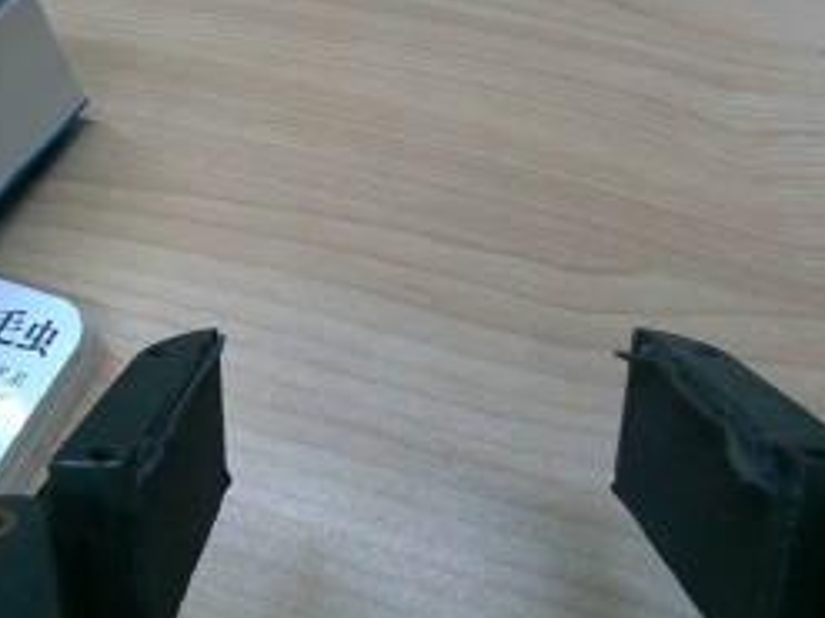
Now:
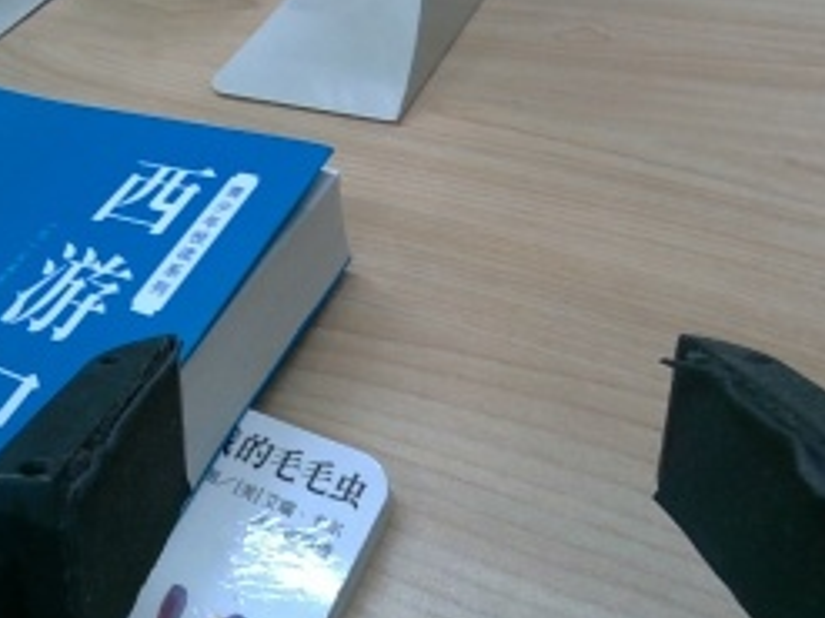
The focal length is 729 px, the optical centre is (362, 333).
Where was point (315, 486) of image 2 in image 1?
[2, 336]
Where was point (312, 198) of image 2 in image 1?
out of view
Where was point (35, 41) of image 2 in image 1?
out of view
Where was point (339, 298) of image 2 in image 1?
[75, 147]
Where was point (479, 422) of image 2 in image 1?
[207, 266]
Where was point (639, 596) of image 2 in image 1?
[350, 430]
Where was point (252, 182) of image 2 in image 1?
out of view
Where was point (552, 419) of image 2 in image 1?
[286, 258]
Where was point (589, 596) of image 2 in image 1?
[298, 434]
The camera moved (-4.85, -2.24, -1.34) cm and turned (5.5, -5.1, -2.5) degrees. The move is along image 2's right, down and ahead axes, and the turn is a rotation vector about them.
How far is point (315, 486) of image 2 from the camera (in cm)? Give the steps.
Same point in image 1: (2, 336)
Lens distortion: small
Without the rotation = (2, 336) rotated by (-5.5, 5.1, 2.5) degrees = (77, 391)
Parallax in x = 77 - 315 = -238 px
Pixels from centre = 77 - 362 = -285 px
Depth = (focal length * move right - pixels from centre * move ahead) / parallax = (729 * (-4.85) - (-285) * (-1.34)) / (-238) = (-3535.65 - 381.9) / (-238) = -3917.55 / (-238) = 16.5 cm
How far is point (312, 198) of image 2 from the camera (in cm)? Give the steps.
Same point in image 1: out of view, so can't triangulate
Estimated depth ≈ 17.7 cm
